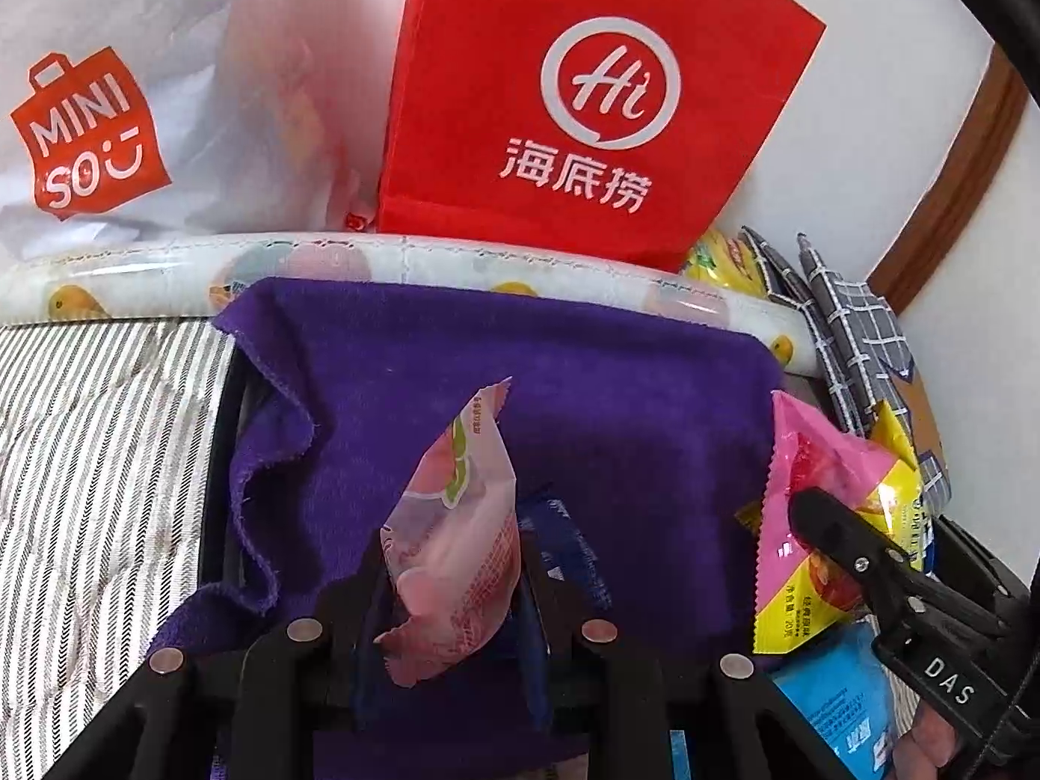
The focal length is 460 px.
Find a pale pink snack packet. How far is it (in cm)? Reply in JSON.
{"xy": [454, 554], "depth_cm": 9.1}
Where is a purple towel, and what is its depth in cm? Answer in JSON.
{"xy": [595, 404], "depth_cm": 24.4}
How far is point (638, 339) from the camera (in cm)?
26.2
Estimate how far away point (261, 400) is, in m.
0.174
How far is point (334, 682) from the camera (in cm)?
6.7
